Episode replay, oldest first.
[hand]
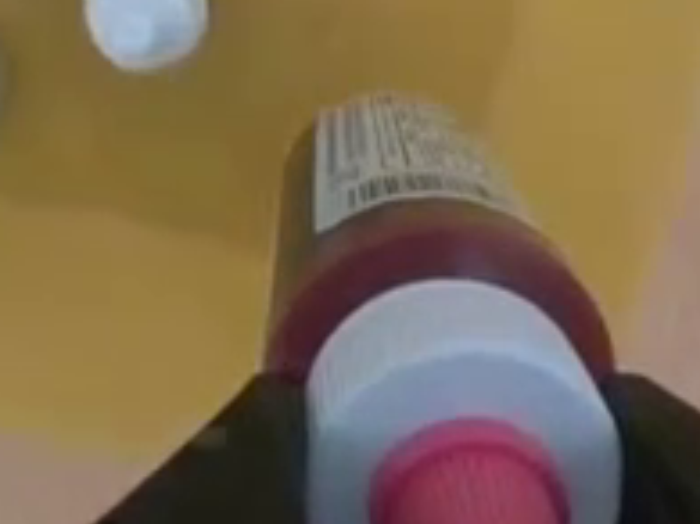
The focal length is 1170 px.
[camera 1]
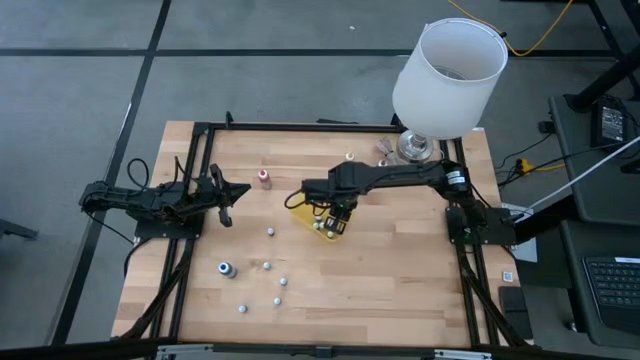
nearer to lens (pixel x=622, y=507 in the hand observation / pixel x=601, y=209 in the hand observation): pixel x=622, y=507 in the hand observation
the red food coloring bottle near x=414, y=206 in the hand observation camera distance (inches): 4
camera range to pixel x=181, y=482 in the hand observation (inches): 3
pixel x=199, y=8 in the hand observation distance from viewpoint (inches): 7
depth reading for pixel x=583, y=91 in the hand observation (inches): 8
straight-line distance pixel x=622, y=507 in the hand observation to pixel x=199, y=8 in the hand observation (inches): 4
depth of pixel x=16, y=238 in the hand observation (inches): 8
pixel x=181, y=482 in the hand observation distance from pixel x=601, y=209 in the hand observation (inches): 6
